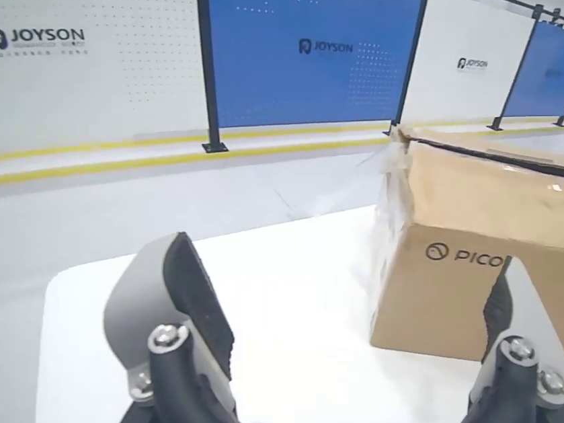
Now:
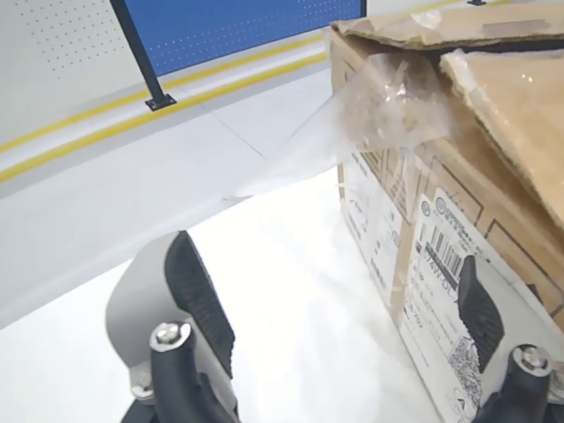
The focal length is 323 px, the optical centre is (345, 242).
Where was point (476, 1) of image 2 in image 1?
[494, 126]
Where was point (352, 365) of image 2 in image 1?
[361, 319]
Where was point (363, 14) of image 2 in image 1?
[398, 118]
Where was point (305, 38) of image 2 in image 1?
[346, 126]
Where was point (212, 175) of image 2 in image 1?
[244, 213]
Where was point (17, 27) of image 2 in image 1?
[124, 61]
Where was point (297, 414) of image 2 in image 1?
[324, 335]
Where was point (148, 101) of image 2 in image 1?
[204, 144]
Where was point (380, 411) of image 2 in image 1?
[374, 344]
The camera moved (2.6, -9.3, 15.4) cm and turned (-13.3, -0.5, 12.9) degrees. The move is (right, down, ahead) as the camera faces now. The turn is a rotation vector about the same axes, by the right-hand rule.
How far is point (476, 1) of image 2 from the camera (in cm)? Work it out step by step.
In image 1: (494, 126)
Lens distortion: too large to triangulate
Depth ≈ 285.0 cm
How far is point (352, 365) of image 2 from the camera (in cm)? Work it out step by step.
In image 1: (361, 319)
Lens distortion: small
Corrected for the turn = (361, 319) rotated by (13.3, 0.5, -12.9) degrees = (371, 238)
Disparity in y = 238 − 365 = -127 px
Pixels from centre = 238 − 242 = -4 px
Depth = (focal length × move down − pixels from centre × move ahead) ÷ disparity = (323 × (-9.3) − (-4) × 15.4) ÷ (-127) = (-3003.9 − (-61.6)) ÷ (-127) = -2942.3 ÷ (-127) = 23.2 cm
